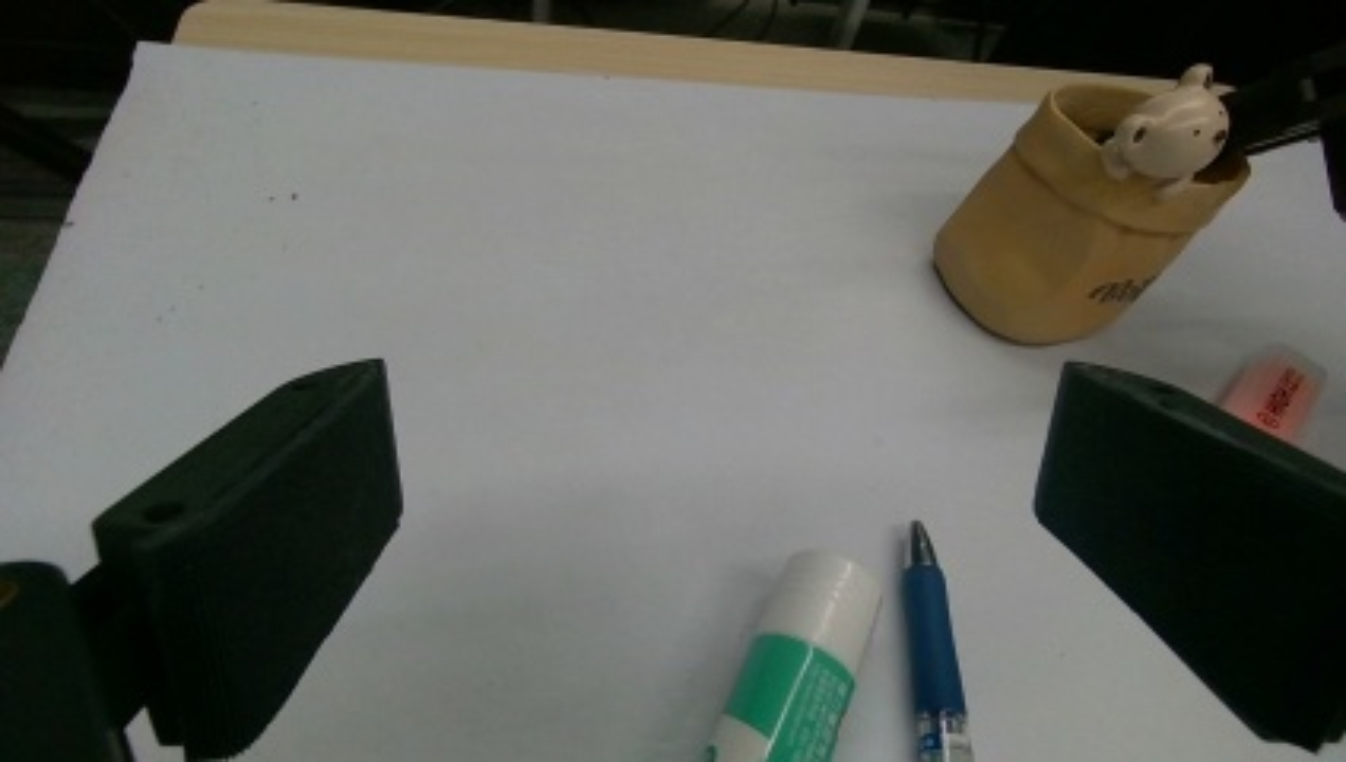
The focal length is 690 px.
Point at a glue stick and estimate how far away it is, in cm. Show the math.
Location: (788, 706)
Edges: (751, 649), (851, 690)
Size in the image = sqrt((851 - 751)^2 + (690 - 649)^2) = 108 px
Actual size ≈ 2.4 cm
Depth = focal length * actual size / size in the image = 690 * 2.4 / 108 = 15.3 cm
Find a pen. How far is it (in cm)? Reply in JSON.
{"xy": [938, 681], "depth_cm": 17.2}
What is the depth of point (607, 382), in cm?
22.3
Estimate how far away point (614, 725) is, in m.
0.159
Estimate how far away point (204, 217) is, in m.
0.232
